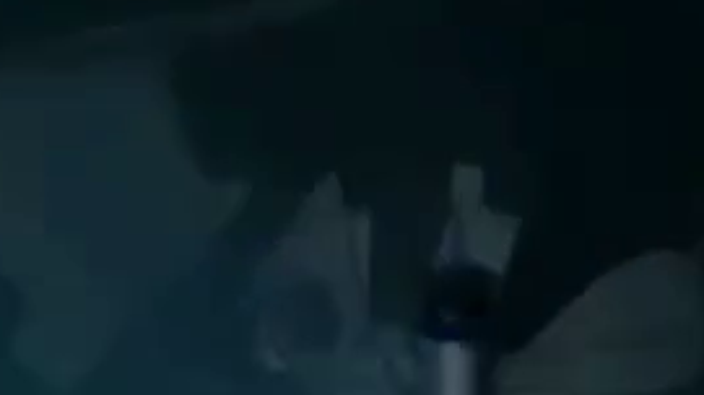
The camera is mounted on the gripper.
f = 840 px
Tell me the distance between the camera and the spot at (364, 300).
The depth is 0.118 m.
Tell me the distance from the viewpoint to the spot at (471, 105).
Maybe 0.105 m.
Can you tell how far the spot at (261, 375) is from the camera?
That's 0.128 m.
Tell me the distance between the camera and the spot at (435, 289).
Maybe 0.114 m.
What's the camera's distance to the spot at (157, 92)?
Estimated at 0.113 m.
